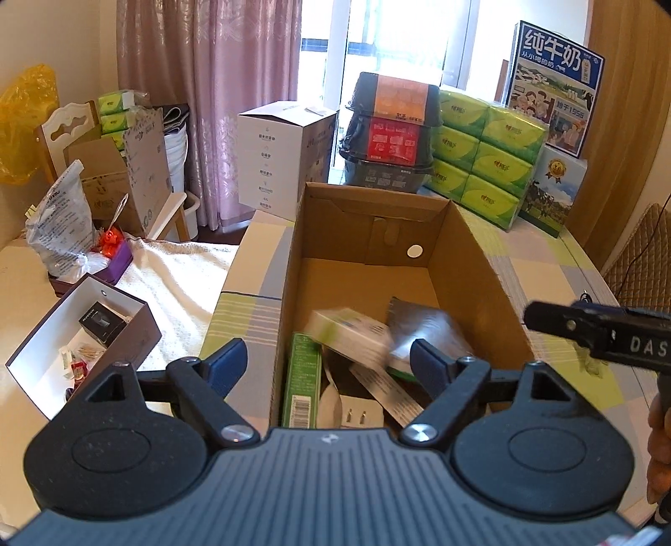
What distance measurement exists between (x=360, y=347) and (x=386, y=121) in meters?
0.46

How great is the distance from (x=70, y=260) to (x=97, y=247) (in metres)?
0.11

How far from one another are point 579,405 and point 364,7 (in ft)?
5.92

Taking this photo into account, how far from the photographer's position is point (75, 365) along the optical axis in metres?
0.52

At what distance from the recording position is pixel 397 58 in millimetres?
1392

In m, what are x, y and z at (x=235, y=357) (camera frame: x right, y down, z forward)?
(-0.039, 0.037, 0.122)

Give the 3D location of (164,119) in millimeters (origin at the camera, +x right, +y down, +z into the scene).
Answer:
(-730, -656, 1138)

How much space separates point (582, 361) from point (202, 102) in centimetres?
168.5

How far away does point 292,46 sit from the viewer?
116.8cm

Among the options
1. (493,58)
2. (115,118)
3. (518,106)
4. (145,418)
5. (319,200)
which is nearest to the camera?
(145,418)

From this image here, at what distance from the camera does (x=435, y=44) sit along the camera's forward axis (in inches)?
51.28

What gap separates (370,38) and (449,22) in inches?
17.78

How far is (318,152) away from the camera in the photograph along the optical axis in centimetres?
52.6

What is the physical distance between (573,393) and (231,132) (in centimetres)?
167.3

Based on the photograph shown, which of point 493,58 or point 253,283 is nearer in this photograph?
point 253,283

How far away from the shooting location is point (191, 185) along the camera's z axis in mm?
1556

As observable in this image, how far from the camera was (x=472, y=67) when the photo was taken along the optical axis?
4.103 feet

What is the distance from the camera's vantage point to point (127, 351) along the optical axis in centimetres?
52.9

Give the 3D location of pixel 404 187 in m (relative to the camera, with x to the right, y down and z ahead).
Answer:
(0.163, -0.171, 0.646)

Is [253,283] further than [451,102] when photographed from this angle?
No

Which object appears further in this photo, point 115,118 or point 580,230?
point 115,118

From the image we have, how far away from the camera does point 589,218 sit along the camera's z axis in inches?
30.60

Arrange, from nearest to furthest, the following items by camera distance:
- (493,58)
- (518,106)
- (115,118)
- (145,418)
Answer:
(145,418) < (518,106) < (115,118) < (493,58)
